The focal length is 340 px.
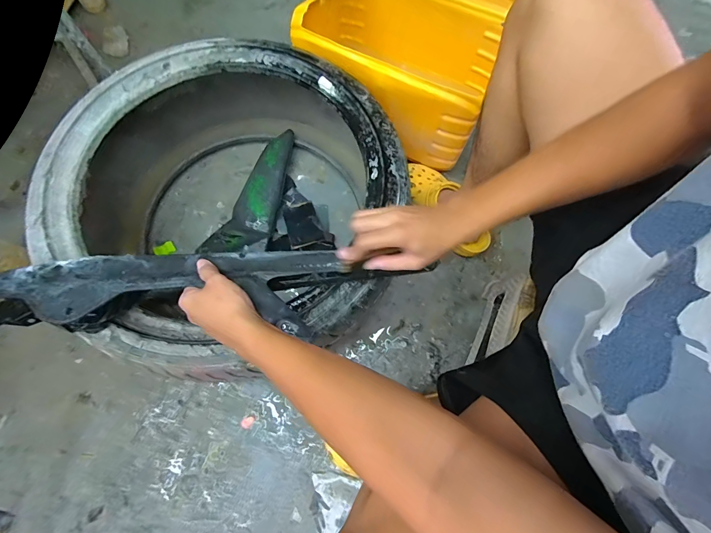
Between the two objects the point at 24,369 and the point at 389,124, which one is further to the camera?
the point at 24,369

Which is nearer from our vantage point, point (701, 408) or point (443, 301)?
point (701, 408)

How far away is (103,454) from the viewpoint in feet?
2.002

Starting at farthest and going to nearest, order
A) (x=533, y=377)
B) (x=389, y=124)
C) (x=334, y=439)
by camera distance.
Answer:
(x=389, y=124), (x=533, y=377), (x=334, y=439)

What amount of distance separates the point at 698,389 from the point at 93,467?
0.828 metres

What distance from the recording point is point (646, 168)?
29.8 cm

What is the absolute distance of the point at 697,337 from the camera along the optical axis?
7.07 inches

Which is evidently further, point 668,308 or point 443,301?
point 443,301

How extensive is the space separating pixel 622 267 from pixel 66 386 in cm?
87.4

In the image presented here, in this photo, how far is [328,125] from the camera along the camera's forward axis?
0.787 m

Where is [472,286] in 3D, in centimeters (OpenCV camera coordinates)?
(25.0, 4.3, 72.3)

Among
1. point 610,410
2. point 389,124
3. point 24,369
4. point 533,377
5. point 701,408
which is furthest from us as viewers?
point 24,369

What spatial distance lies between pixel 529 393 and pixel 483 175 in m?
0.340

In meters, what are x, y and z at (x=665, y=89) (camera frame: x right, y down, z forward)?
(0.246, -0.140, 0.268)

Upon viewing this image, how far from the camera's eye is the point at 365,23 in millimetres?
773

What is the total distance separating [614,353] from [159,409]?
0.705m

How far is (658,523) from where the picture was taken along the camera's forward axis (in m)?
0.170

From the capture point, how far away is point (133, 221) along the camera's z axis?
2.346ft

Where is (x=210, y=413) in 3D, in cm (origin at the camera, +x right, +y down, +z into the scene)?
(-27.2, 27.5, 63.2)

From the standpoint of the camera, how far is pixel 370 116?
0.565 m

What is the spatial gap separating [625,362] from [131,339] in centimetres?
52.3

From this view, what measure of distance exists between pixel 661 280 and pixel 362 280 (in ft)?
1.095

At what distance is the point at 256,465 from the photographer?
23.68 inches
